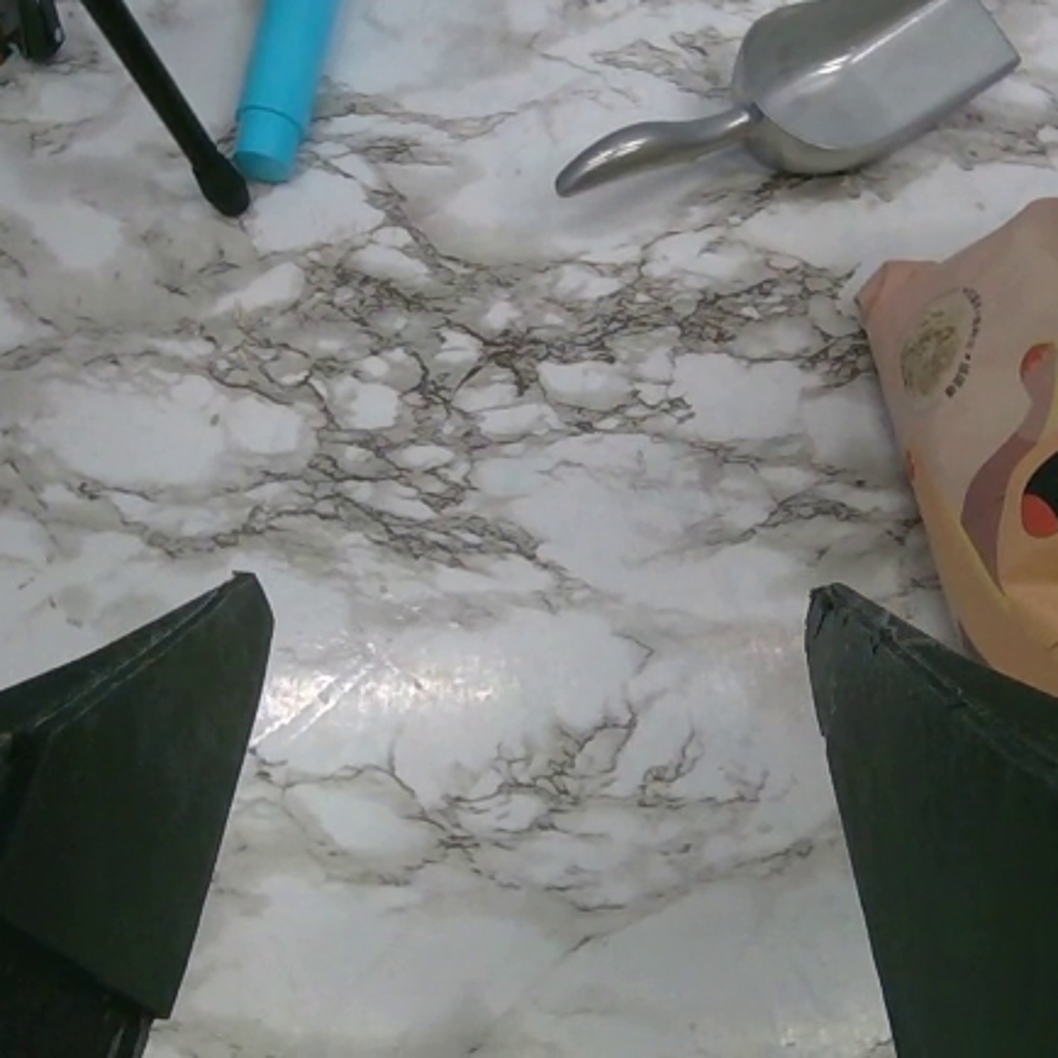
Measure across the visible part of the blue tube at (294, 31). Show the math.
Real span ≈ 3.1 cm
Endpoints: (259, 23), (330, 40)
Apparent span = sqrt((330 - 259)^2 + (40 - 23)^2) = 73 px
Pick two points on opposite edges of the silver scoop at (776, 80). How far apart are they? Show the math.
Real span ≈ 7.1 cm
Endpoints: (760, 17), (800, 173)
Apparent span = sqrt((800 - 760)^2 + (173 - 17)^2) = 161 px
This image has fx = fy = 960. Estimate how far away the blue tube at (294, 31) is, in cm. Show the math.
Distance from the camera = focal length * real span / apparent span = 960 * 3.1 / 73 = 40.8 cm
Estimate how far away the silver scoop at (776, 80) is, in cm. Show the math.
Distance from the camera = focal length * real span / apparent span = 960 * 7.1 / 161 = 42.3 cm
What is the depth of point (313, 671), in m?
0.373
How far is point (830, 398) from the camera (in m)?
0.421
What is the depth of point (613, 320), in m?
0.425
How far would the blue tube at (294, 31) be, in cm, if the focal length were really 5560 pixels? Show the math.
Distance from the camera = focal length * real span / apparent span = 5560 * 3.1 / 73 = 236.1 cm
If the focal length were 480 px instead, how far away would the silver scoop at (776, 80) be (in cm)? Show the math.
Distance from the camera = focal length * real span / apparent span = 480 * 7.1 / 161 = 21.2 cm
